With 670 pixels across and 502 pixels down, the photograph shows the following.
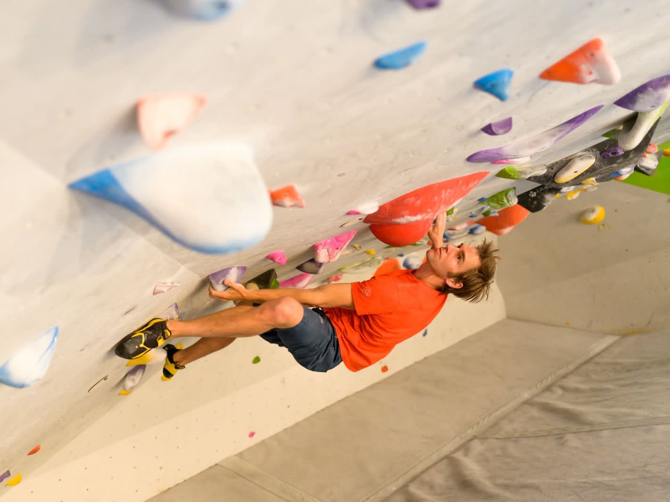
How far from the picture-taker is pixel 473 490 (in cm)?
197

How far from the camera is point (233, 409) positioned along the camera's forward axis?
2525 millimetres

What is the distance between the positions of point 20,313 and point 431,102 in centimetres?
58

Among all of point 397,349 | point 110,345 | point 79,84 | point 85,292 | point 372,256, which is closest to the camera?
point 79,84

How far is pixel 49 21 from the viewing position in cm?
40

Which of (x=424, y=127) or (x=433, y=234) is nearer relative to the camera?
(x=424, y=127)

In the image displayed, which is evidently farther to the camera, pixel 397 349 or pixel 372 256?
pixel 397 349

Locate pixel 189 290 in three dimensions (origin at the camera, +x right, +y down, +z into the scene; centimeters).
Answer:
(-34, 9, 134)

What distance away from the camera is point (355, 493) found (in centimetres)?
226

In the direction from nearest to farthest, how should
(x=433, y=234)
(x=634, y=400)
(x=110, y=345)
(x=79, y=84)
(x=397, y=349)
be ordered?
1. (x=79, y=84)
2. (x=110, y=345)
3. (x=433, y=234)
4. (x=634, y=400)
5. (x=397, y=349)

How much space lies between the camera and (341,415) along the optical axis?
287cm

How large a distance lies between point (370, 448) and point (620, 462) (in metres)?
1.08

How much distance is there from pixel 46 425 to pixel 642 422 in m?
1.96

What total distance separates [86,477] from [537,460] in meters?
1.61

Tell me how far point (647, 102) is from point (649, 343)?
259cm

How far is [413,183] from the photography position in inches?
48.2

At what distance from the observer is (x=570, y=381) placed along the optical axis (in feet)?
9.94

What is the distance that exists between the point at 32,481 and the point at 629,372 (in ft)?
8.62

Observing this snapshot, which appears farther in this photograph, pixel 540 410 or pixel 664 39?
pixel 540 410

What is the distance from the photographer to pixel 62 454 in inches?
77.9

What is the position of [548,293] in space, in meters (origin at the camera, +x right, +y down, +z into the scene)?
(1.49, 0.30, 4.00)

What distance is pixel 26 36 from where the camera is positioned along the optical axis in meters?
0.41

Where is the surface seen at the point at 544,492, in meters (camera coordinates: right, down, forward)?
(0.65, 0.75, 1.77)
